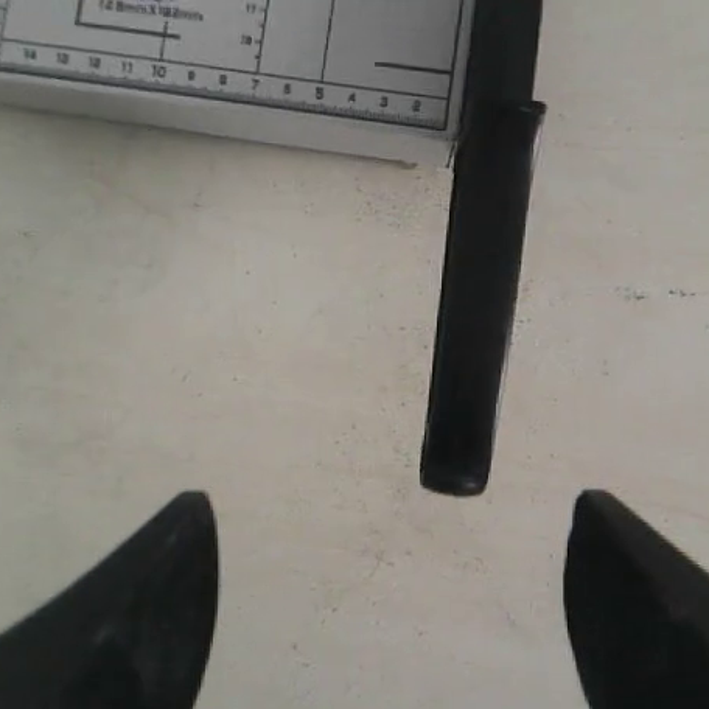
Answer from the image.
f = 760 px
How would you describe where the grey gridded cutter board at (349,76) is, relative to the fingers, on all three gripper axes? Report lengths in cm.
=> left: 1.3, up: 6.5, forward: 14.8
